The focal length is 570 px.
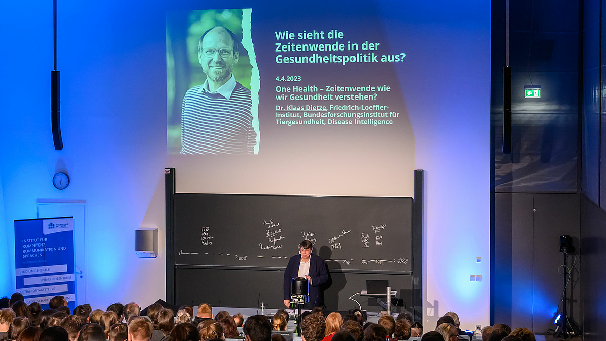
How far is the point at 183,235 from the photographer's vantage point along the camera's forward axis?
797 centimetres

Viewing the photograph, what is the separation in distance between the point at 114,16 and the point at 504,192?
19.7 feet

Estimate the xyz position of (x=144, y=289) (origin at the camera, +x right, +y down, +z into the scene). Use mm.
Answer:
(-2275, 1706, 8164)

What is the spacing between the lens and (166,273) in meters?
8.00

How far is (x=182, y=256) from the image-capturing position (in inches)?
314

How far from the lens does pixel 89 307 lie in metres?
5.64

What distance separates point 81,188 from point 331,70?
13.0 ft

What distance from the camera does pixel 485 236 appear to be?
7539 mm

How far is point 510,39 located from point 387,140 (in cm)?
220

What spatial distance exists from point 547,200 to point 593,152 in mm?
1124

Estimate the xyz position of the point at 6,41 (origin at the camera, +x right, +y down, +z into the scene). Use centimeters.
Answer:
(-431, -188, 825)

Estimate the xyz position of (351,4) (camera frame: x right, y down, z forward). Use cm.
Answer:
(65, -223, 762)

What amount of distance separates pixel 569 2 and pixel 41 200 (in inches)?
312

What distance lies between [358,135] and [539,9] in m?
3.00

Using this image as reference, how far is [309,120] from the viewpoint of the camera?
7785mm

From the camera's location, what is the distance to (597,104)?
6664 millimetres

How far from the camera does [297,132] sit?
307 inches

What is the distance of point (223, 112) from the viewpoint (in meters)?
7.96
